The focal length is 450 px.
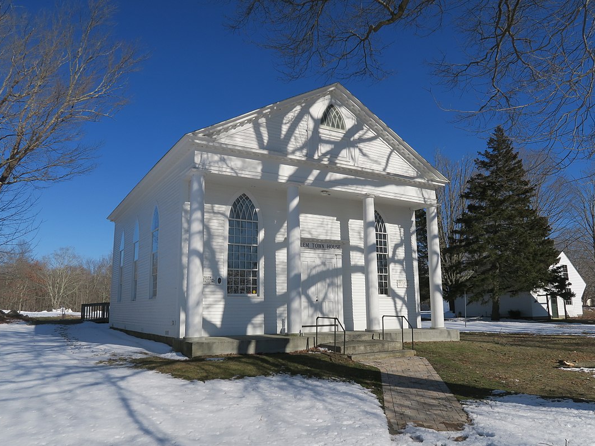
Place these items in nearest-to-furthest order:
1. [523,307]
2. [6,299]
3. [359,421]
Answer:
[359,421], [523,307], [6,299]

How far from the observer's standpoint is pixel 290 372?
951cm

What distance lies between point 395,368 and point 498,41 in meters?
7.07

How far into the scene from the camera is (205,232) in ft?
44.6

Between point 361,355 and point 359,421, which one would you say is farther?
point 361,355

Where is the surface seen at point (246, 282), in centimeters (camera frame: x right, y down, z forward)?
(-158, 187, 1404)

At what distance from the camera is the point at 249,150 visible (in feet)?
43.3

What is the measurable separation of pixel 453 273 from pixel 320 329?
21618 mm

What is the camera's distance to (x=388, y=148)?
1672 centimetres

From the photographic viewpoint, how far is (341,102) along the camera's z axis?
1601 cm

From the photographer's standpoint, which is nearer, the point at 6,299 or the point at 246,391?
the point at 246,391

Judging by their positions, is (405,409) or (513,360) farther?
(513,360)

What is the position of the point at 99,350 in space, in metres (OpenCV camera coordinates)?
(-5.25, 3.39, 11.98)

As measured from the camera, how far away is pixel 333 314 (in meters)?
15.6

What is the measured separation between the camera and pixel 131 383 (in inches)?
311

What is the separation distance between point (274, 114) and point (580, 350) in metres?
12.2

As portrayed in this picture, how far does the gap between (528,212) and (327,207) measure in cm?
2023

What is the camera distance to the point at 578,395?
8.16 metres

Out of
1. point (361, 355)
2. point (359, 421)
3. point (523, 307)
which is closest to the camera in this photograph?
point (359, 421)

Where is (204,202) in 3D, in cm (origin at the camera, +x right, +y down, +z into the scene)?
(-274, -60, 1328)

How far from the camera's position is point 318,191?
15.2 meters

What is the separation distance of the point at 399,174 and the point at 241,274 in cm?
693

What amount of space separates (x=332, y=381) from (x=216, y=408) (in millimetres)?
2871
